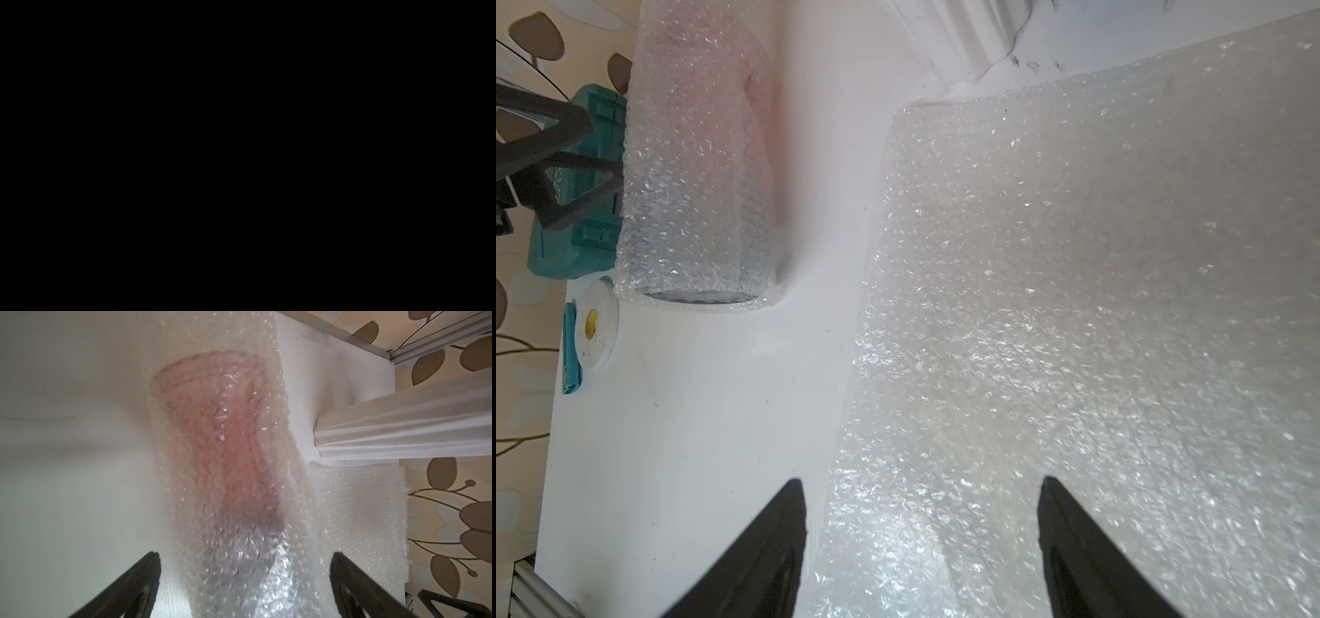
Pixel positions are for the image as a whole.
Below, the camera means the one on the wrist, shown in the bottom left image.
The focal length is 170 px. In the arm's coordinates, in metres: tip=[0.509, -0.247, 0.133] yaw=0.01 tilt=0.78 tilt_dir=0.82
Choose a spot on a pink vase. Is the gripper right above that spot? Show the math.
Pink vase: at (221, 430)
Spot straight below the gripper: (226, 546)
Gap right in the picture ≈ -0.008 m
Gap up in the picture ≈ 0.070 m
Picture right, in the arm's axes = (cos(yaw), sin(yaw)) = (cos(0.01), sin(0.01)) = (1.000, 0.010)
Picture up, in the arm's axes = (-sin(yaw), cos(yaw)) = (-0.010, 1.000)
Move = gap right · picture right + gap up · picture up = -0.008 · (1.000, 0.010) + 0.070 · (-0.010, 1.000) = (-0.009, 0.070) m
New position = tip + move = (0.509, -0.247) + (-0.009, 0.070) = (0.500, -0.177) m
Length of the move = √((-0.009)² + 0.070²) = 0.071 m
Lined up (within 0.02 m)? 0.071 ≥ 0.02, so no
